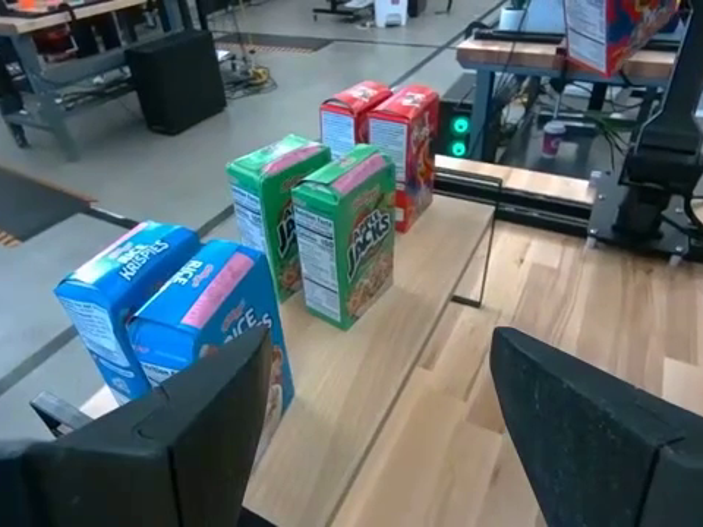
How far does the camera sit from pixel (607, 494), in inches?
2.6 inches, roughly.
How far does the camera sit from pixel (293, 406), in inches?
12.8 inches, roughly.
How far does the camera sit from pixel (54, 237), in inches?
93.8 inches, roughly.
